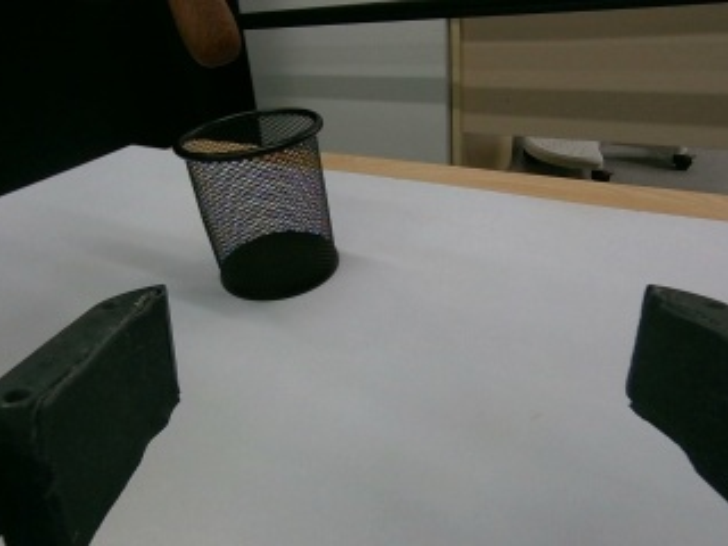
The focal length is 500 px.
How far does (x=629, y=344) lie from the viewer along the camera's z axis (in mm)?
248

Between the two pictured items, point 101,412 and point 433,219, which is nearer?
point 101,412

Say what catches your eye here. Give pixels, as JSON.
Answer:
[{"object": "mesh cup", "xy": [262, 205]}]

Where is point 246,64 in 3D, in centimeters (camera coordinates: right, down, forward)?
(-40.0, -71.1, 167.7)

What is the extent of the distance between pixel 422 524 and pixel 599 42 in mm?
1338

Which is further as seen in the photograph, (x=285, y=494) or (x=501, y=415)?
(x=501, y=415)

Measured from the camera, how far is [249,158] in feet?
0.872

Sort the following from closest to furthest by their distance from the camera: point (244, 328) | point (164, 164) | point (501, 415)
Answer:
1. point (501, 415)
2. point (244, 328)
3. point (164, 164)

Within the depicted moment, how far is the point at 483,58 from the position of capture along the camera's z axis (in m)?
1.373

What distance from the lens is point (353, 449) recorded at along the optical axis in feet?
0.697

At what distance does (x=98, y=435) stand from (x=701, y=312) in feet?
0.314

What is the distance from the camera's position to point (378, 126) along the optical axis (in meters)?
1.612

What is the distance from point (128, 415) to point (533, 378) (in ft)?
0.665

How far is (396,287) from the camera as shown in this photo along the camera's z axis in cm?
31.4

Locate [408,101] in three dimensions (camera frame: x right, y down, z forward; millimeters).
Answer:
(136, -527, 1516)

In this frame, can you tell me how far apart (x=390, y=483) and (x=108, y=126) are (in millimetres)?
1230

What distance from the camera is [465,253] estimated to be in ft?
1.114

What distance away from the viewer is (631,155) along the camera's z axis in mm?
1966
